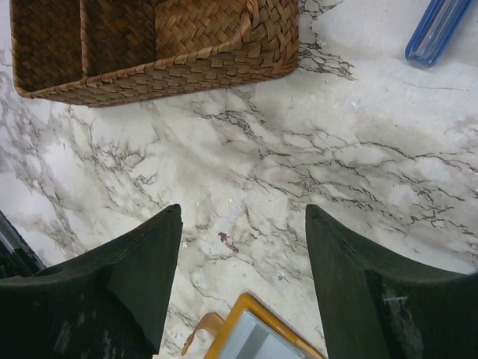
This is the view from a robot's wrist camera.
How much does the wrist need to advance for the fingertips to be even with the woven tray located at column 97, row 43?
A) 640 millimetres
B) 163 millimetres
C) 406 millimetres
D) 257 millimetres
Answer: B) 163 millimetres
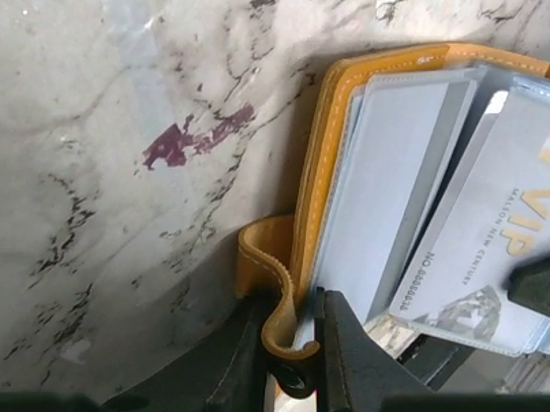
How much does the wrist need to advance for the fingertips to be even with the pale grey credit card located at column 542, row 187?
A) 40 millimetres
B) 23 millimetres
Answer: A) 40 millimetres
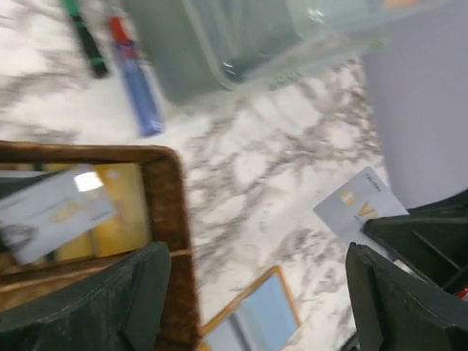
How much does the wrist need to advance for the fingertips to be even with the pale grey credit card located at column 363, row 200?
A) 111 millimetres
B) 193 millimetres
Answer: A) 111 millimetres
